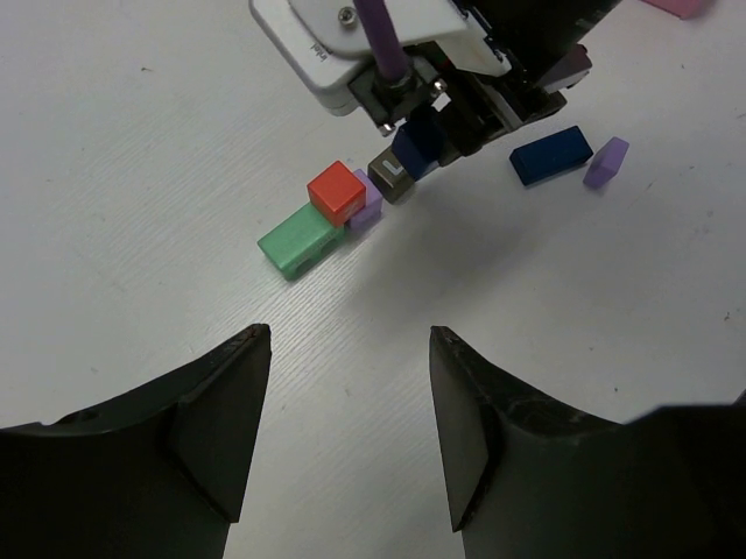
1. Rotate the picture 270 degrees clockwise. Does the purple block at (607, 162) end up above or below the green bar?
above
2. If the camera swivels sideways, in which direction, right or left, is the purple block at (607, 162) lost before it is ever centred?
left
